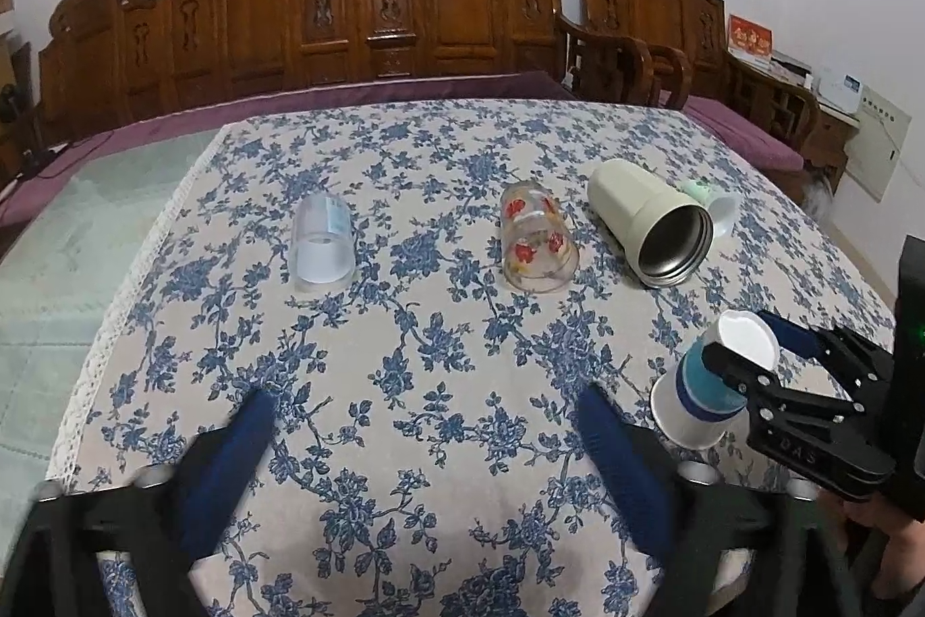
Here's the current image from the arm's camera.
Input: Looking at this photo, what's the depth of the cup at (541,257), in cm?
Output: 36.4
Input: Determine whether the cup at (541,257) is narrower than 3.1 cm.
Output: No
